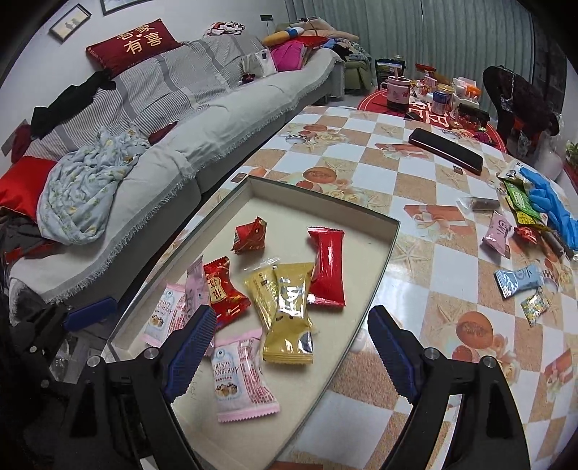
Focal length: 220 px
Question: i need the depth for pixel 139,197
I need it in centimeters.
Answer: 69.1 centimeters.

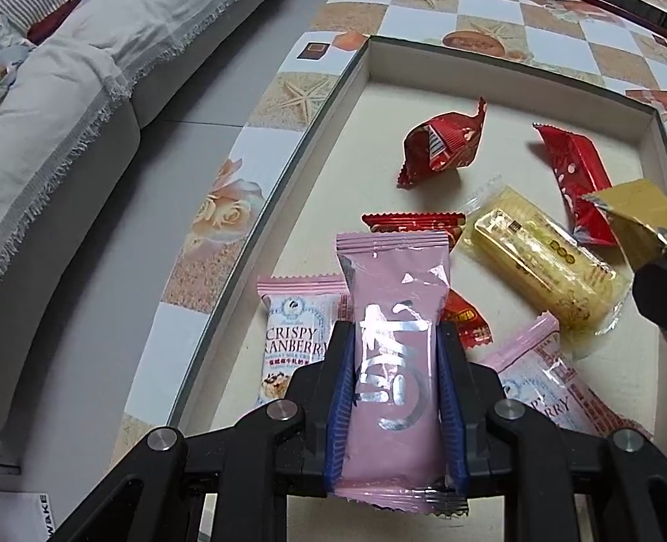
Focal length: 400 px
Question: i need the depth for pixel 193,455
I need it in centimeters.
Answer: 7.6 centimeters.

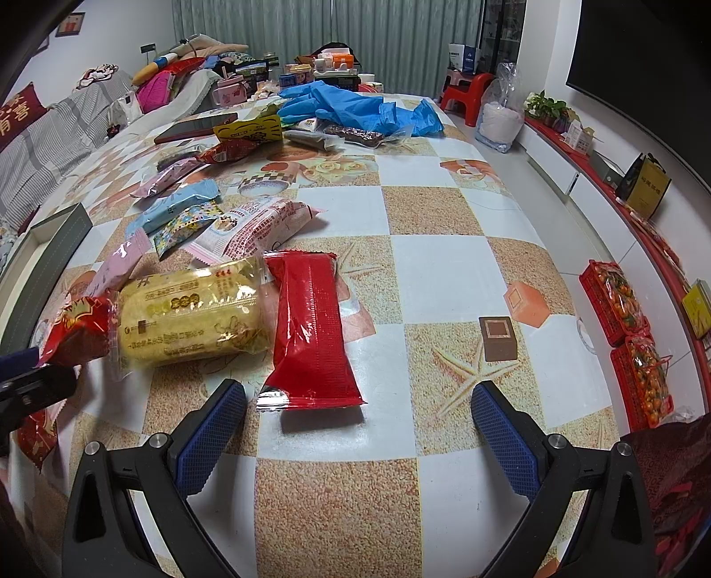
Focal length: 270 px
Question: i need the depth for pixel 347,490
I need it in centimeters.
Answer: 8.9 centimeters.

